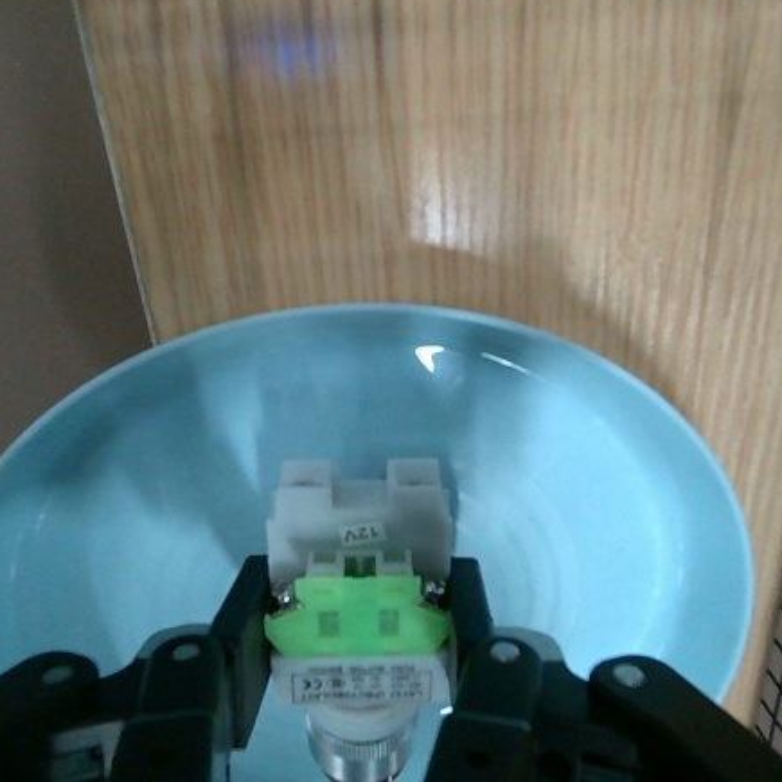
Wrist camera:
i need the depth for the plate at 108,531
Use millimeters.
around 154 mm
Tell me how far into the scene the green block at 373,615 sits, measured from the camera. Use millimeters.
around 135 mm
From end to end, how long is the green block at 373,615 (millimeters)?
around 35 mm
